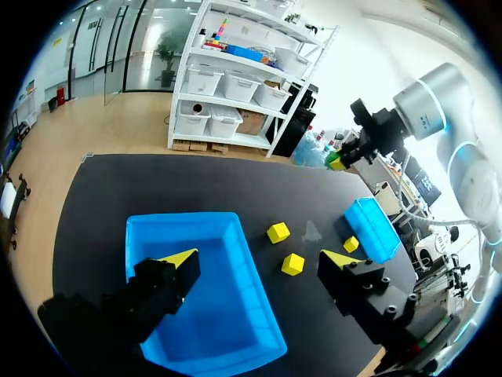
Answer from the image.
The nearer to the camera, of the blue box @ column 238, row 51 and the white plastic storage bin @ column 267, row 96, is the blue box.
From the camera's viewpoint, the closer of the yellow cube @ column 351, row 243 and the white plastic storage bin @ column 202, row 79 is the yellow cube.
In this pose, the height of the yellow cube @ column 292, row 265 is 1 inch.
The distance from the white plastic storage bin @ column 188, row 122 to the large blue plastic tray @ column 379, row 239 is 60 inches.
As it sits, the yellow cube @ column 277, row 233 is 1 inch tall.
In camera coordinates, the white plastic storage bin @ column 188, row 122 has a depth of 50 inches.
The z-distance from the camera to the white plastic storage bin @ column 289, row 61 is 43 inches.
